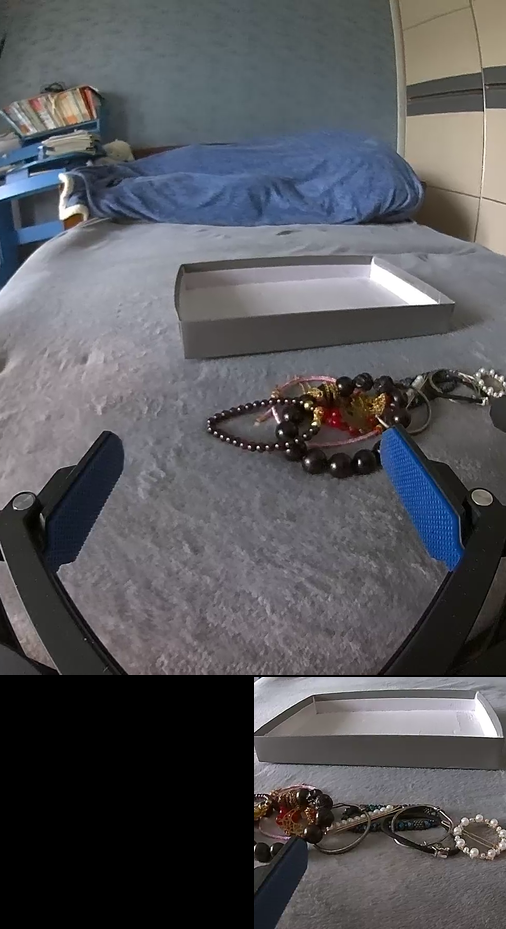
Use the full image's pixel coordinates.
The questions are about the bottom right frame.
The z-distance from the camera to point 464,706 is 384 mm.
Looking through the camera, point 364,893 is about 152 mm away.
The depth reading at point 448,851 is 169 mm.
